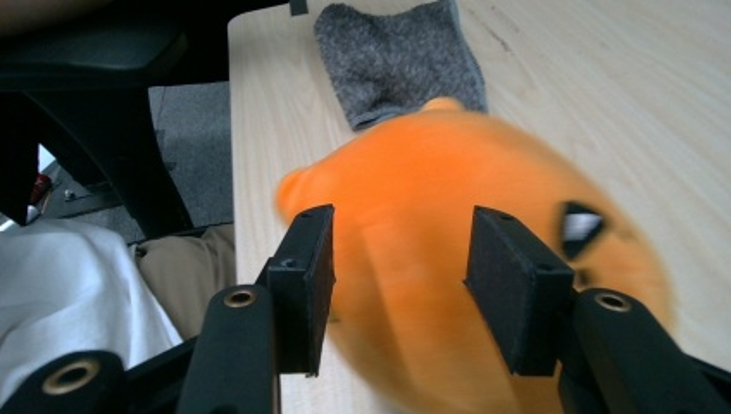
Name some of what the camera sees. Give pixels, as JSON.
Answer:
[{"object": "orange plush toy", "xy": [411, 228]}]

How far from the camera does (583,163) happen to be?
0.848 feet

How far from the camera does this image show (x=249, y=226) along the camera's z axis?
25.4cm

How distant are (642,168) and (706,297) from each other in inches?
3.65

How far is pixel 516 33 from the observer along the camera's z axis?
1.205 ft

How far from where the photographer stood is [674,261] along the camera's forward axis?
8.22 inches

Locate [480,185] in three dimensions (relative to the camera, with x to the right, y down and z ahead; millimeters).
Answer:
(38, -7, 124)

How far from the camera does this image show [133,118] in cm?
38.6

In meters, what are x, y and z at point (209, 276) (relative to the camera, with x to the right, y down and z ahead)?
(-0.134, 0.060, 0.322)

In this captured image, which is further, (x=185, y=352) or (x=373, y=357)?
(x=373, y=357)

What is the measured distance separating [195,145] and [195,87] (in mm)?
379

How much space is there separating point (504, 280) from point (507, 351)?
0.01 metres

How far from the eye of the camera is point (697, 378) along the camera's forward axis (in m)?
0.05

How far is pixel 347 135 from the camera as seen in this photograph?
30.0 centimetres

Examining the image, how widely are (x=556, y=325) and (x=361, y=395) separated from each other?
0.14 meters

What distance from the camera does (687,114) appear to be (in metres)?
0.28

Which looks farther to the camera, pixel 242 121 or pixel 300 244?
pixel 242 121

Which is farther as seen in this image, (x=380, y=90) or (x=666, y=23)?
(x=666, y=23)
